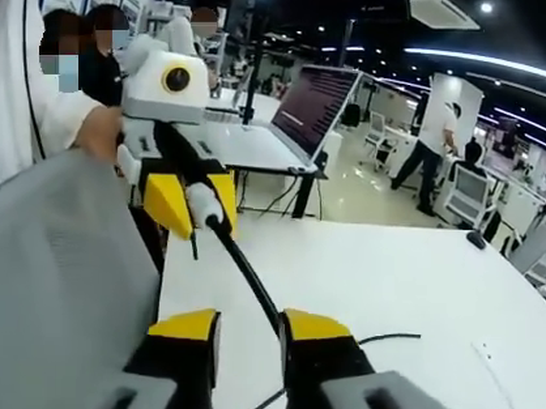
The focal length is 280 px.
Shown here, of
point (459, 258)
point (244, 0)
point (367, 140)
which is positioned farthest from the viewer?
point (367, 140)

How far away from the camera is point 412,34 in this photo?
3965mm

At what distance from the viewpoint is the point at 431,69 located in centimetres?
484.4

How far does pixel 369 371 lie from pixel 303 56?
5200mm

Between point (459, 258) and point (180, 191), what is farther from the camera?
point (459, 258)

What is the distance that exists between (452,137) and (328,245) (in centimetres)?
319.1

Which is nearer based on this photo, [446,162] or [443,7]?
[443,7]

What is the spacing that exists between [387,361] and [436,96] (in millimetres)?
6269

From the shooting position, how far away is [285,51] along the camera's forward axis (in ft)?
14.887

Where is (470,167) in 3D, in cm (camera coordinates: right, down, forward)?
(195.4, -32.7, 217.9)

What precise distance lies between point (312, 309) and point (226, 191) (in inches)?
13.16

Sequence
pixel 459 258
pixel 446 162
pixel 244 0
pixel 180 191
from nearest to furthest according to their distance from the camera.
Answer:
1. pixel 180 191
2. pixel 459 258
3. pixel 244 0
4. pixel 446 162

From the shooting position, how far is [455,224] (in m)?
2.765

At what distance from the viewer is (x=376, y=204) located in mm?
3130

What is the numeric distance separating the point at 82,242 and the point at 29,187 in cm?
9.2

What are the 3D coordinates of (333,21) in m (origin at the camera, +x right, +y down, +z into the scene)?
(0.150, -0.422, 0.529)

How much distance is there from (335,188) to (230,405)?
123.80 inches

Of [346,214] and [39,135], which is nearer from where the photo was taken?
[39,135]

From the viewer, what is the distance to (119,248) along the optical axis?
0.320 m

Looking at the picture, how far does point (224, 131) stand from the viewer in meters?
0.734

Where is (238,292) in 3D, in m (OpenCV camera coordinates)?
(-0.055, 0.144, 0.434)

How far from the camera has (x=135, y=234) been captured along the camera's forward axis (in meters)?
0.369

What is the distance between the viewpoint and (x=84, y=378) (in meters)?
0.185
